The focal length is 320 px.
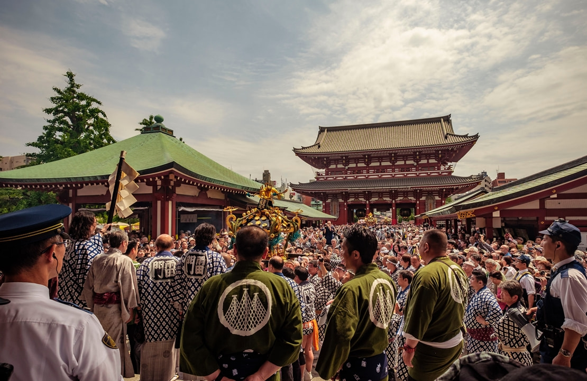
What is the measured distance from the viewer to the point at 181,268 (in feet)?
13.0

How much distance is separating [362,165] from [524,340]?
31.3m

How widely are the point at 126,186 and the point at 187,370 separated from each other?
3.53m

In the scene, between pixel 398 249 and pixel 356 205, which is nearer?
pixel 398 249

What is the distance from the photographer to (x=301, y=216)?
83.7 feet

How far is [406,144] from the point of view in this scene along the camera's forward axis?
34219 mm

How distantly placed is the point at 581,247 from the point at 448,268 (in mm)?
11472

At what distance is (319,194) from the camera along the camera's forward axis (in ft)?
110

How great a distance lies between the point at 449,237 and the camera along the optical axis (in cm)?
1719

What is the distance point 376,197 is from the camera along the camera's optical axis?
32812 millimetres

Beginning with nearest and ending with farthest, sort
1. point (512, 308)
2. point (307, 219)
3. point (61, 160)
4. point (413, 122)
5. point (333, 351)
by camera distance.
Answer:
1. point (333, 351)
2. point (512, 308)
3. point (61, 160)
4. point (307, 219)
5. point (413, 122)

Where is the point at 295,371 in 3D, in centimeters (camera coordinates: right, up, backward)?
(3, -219, -390)

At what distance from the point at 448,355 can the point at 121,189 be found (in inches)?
187

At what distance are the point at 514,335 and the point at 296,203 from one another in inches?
1336

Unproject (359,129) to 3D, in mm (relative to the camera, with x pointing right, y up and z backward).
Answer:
(8256, 7631, -40156)

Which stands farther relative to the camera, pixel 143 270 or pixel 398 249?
pixel 398 249

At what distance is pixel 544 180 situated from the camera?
13055 mm

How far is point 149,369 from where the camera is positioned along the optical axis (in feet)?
13.1

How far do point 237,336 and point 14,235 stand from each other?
1431 millimetres

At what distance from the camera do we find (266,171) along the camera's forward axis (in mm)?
9227

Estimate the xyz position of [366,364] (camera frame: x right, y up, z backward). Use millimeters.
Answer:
(566, -1344, -2494)

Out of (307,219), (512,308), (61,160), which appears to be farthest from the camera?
(307,219)

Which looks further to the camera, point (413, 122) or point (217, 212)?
point (413, 122)
